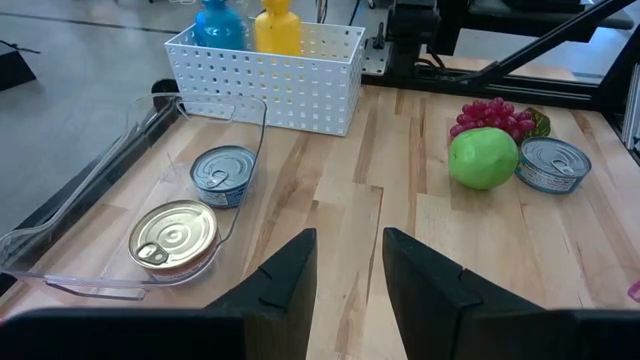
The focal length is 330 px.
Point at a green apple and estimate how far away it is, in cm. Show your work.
Position in the image: (483, 150)
Opposite edges: (484, 128), (484, 189)
Apparent span = 189 - 128 = 61 px
True span ~ 7.6 cm
Depth = focal length * true span / apparent span = 330 * 7.6 / 61 = 41.1 cm
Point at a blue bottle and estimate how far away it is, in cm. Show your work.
Position in the image: (221, 29)
Opposite edges: (195, 25), (244, 25)
Apparent span = 244 - 195 = 49 px
True span ~ 7.7 cm
Depth = focal length * true span / apparent span = 330 * 7.7 / 49 = 51.9 cm
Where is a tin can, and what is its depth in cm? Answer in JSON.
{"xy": [554, 166], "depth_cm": 42.5}
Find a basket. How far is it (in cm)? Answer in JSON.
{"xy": [307, 86], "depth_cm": 46.8}
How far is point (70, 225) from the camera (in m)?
0.38
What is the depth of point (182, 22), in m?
3.40
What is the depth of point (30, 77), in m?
2.43
